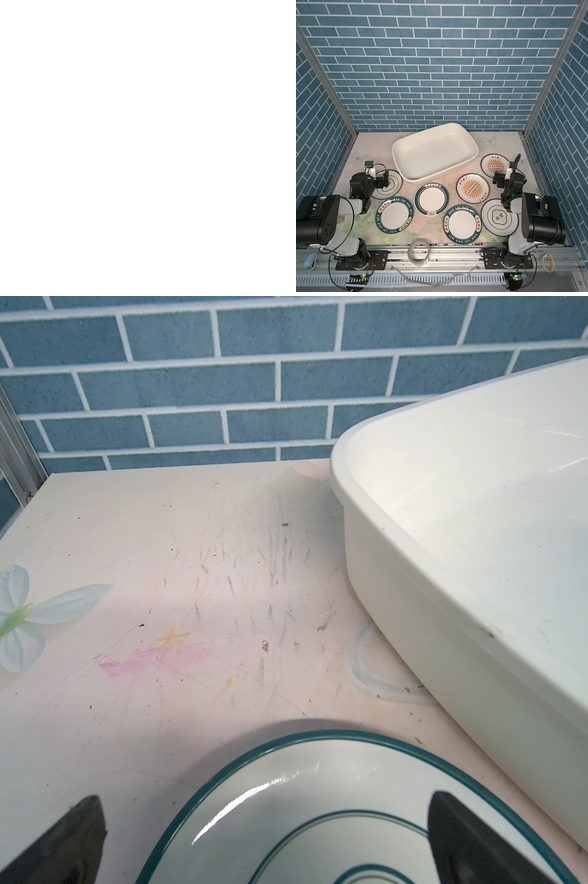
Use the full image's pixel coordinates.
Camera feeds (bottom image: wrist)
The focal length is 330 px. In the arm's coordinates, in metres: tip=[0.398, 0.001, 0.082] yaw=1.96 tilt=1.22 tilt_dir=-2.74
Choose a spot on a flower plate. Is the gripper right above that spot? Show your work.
Flower plate: at (341, 804)
Where the gripper would land: (264, 858)
Gap right in the picture ≈ 0.037 m
Gap up in the picture ≈ 0.018 m
Picture right, in the arm's axes = (cos(yaw), sin(yaw)) = (cos(1.96), sin(1.96)) = (-0.379, 0.925)
Picture up, in the arm's axes = (-sin(yaw), cos(yaw)) = (-0.925, -0.379)
Move = gap right × picture right + gap up × picture up = 0.037 × (-0.379, 0.925) + 0.018 × (-0.925, -0.379) = (-0.031, 0.027) m
New position = tip + move = (0.398, 0.001) + (-0.031, 0.027) = (0.367, 0.028) m
Distance to move = √((-0.031)² + 0.027²) = 0.041 m
Lined up (within 0.02 m)? 0.041 ≥ 0.02, so no
